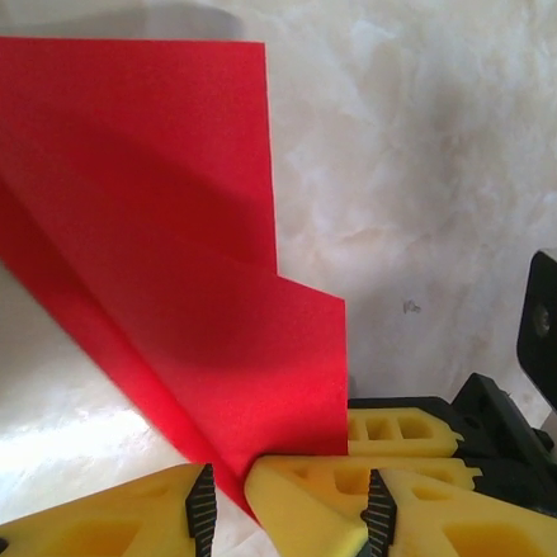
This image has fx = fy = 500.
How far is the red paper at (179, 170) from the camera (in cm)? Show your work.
Real span ≈ 7.0 cm
Endpoints: (38, 298), (265, 93)
Span in the image = √((265 - 38)² + (298 - 93)²) = 306 px
Distance = focal length × real span / span in the image = 500 × 7.0 / 306 = 11.4 cm
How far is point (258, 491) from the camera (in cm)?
14.5
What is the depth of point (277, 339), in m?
0.125
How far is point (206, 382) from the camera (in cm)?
12.8
